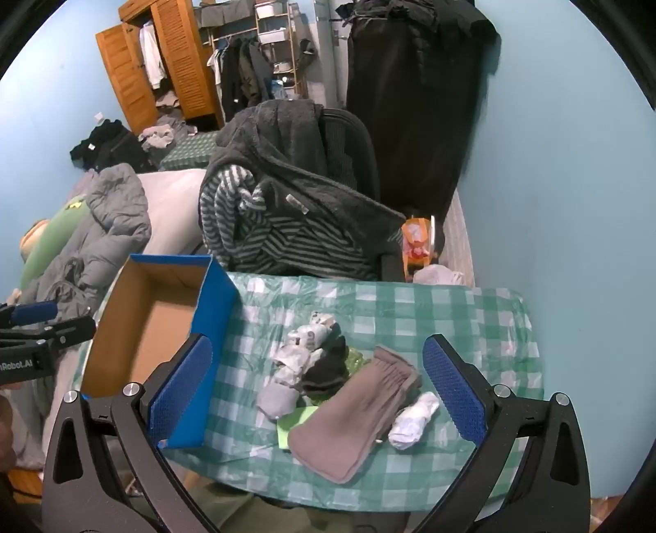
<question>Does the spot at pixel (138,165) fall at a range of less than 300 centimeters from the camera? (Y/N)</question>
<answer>Y</answer>
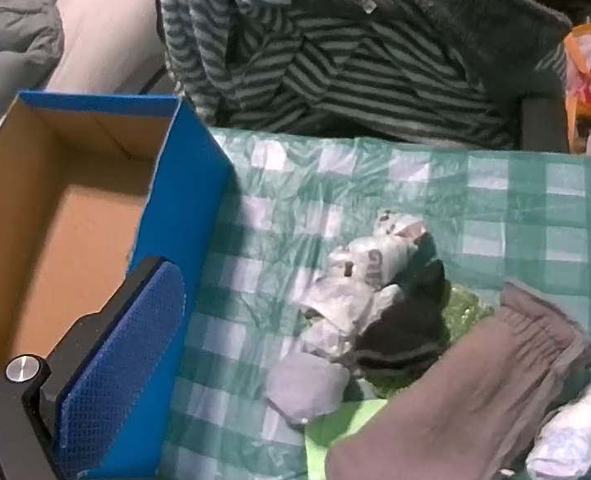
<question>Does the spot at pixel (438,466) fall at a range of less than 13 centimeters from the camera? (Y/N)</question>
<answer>N</answer>
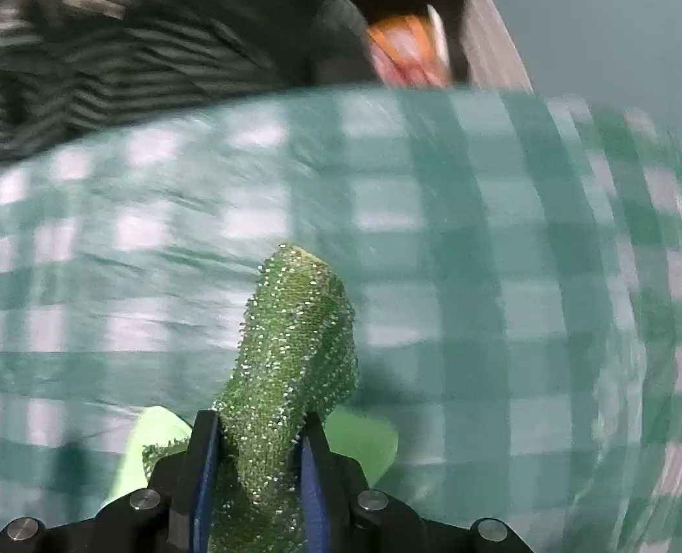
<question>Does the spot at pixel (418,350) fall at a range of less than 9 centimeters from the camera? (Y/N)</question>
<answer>N</answer>
